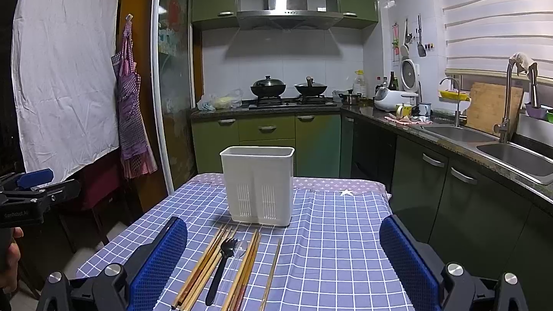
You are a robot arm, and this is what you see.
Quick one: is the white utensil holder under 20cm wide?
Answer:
Yes
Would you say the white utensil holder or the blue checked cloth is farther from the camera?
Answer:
white utensil holder
